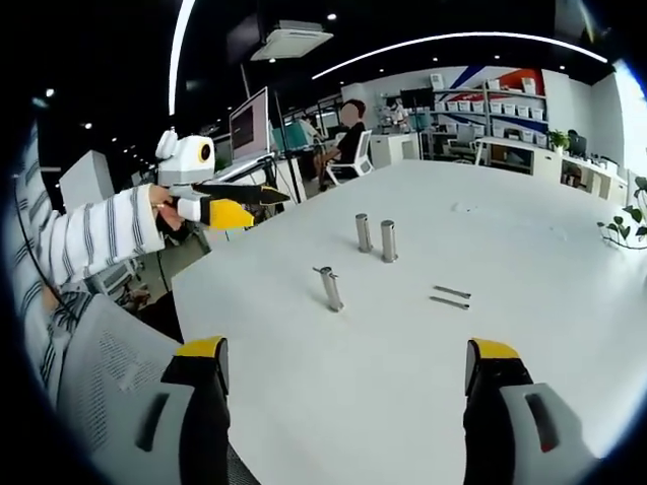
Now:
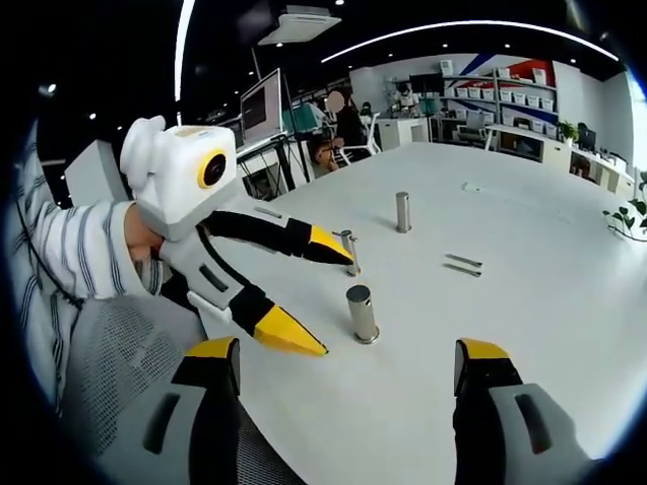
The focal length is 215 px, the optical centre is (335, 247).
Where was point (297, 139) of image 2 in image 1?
[287, 157]
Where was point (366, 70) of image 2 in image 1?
[357, 86]
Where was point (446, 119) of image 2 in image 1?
[436, 133]
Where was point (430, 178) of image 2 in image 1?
[418, 199]
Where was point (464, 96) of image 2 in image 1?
[454, 110]
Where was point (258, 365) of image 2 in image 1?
[241, 400]
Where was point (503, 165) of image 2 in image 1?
[493, 181]
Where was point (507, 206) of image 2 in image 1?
[498, 227]
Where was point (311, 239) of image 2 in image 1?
moved
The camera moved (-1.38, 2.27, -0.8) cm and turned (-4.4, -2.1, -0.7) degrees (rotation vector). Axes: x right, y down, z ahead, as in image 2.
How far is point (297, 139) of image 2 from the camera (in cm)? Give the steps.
Match in image 1: (287, 157)
Lens distortion: too large to triangulate
Depth ≈ 171.1 cm
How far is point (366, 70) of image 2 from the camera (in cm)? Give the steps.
Match in image 1: (357, 86)
Lens distortion: too large to triangulate
Depth ≈ 421.8 cm
